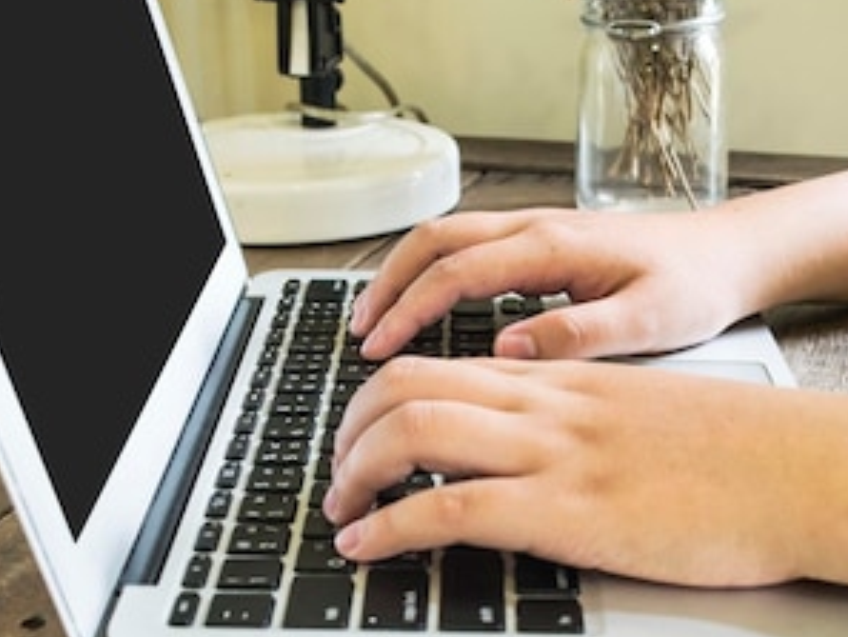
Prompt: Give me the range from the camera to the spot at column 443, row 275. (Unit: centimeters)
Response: 70.8

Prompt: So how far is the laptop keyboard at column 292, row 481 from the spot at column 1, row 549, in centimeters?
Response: 8.5

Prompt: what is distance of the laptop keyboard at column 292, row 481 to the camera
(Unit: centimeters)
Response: 62.2

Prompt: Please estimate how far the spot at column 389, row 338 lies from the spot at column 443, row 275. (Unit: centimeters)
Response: 2.7

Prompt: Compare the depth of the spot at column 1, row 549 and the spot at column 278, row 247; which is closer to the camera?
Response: spot at column 1, row 549

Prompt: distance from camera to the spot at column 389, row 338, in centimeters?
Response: 70.5

